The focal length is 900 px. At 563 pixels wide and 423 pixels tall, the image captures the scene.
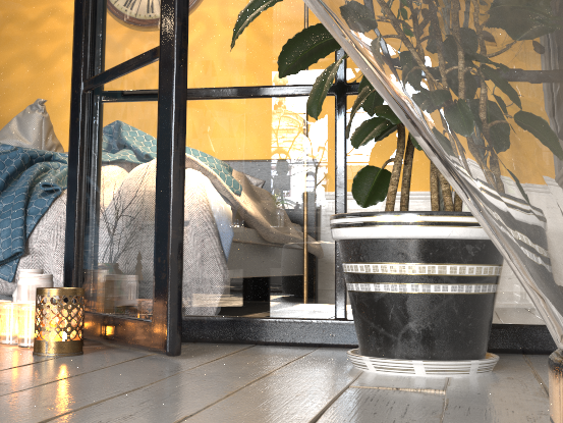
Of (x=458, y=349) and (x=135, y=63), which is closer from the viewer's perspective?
(x=458, y=349)

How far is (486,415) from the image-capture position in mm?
1248

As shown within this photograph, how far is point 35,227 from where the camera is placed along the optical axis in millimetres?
2791

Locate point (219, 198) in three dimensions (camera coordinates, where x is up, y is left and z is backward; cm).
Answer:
(3, 16, -230)

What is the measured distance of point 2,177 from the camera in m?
2.94

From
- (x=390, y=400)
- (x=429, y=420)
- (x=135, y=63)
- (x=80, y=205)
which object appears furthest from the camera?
(x=80, y=205)

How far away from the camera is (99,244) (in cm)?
221

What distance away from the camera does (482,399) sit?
139 cm

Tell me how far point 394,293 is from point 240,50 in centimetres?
91

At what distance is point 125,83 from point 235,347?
0.68 meters

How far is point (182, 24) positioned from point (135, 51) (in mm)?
238

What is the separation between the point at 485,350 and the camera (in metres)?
1.74

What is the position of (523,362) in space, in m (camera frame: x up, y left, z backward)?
(-0.31, -0.51, -1.93)

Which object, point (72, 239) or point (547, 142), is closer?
point (547, 142)

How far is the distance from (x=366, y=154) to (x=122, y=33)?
2.19 feet

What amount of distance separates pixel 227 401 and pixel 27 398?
289 mm

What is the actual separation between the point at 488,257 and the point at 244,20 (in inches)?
26.3

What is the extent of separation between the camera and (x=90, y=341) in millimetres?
2282

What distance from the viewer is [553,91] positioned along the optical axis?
0.25 m

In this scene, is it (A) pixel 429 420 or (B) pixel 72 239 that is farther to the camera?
(B) pixel 72 239

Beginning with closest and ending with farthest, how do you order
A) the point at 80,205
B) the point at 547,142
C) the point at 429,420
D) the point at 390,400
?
the point at 547,142, the point at 429,420, the point at 390,400, the point at 80,205

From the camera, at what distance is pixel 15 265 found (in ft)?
9.10

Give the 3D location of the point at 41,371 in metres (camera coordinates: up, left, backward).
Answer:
(-0.29, 0.43, -1.64)
